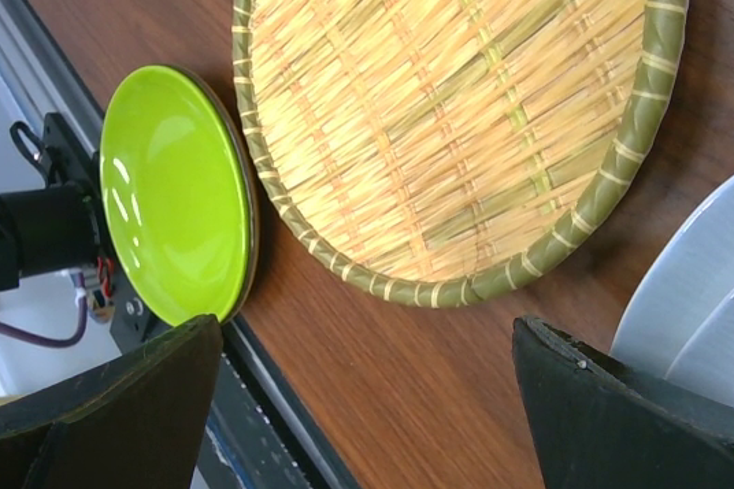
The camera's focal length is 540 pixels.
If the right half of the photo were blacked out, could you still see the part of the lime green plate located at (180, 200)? Yes.
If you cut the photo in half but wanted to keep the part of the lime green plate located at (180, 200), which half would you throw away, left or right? Right.
